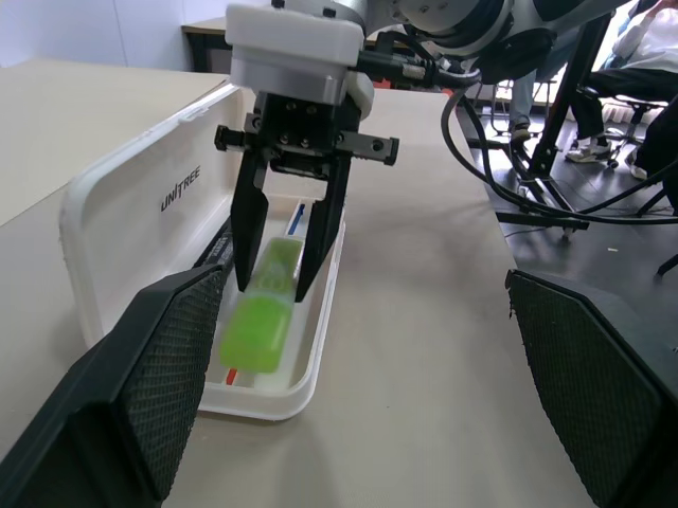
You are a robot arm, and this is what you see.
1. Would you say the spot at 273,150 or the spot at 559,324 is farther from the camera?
the spot at 273,150
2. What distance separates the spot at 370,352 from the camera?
248 millimetres
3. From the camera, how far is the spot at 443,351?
254 millimetres
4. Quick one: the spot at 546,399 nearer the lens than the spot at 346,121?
yes
